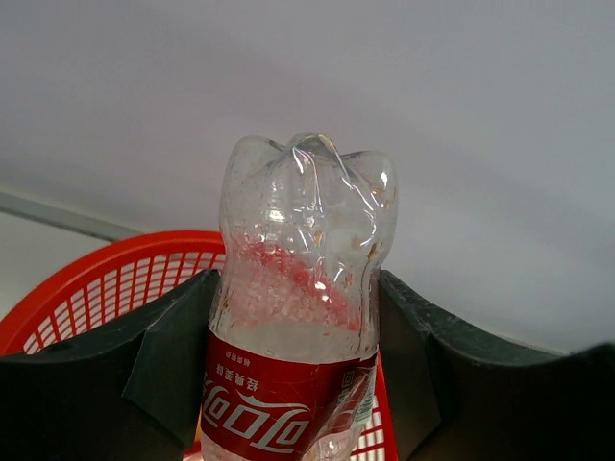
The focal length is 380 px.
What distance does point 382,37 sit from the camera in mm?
334

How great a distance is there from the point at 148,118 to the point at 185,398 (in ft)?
1.169

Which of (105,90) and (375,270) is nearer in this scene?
(375,270)

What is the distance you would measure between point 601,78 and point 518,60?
9.0 cm

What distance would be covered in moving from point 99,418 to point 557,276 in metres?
0.685

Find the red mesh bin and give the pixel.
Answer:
(106, 269)

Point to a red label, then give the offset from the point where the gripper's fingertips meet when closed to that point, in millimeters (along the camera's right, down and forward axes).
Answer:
(288, 403), offset (0, 30, -47)

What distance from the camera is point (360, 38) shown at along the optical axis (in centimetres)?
33.5

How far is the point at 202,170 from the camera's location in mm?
442

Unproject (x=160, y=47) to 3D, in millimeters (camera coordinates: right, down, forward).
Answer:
(-136, -171, 339)

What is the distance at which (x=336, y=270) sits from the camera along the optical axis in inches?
4.63

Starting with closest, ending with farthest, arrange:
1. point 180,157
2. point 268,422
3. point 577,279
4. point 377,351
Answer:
point 268,422 < point 377,351 < point 180,157 < point 577,279

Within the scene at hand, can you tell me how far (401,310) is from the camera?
0.105 meters

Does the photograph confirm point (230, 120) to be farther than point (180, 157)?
No

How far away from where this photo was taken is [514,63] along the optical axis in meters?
0.351

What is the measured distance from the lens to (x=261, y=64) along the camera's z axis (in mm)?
352

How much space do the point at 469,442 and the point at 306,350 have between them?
4.7 centimetres

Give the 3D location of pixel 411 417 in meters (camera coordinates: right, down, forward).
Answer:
(0.026, 0.047, 0.096)

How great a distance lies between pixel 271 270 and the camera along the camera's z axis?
113mm
